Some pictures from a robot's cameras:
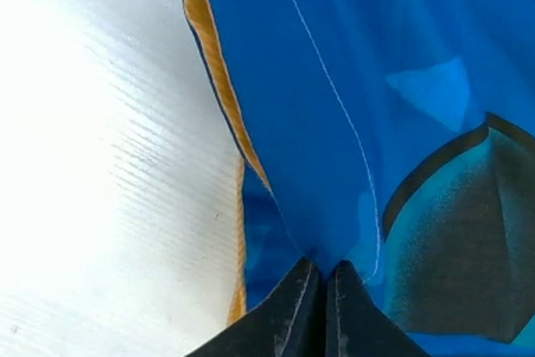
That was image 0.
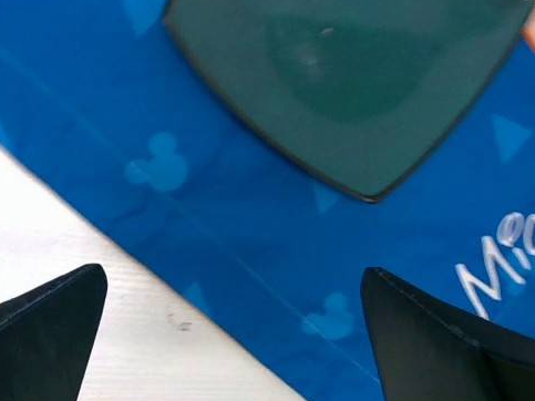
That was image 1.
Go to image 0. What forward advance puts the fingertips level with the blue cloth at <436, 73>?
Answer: Around 4.2 inches
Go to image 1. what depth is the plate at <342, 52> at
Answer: Around 10.2 inches
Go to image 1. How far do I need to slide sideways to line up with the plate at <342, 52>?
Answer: 2.4 inches to the right
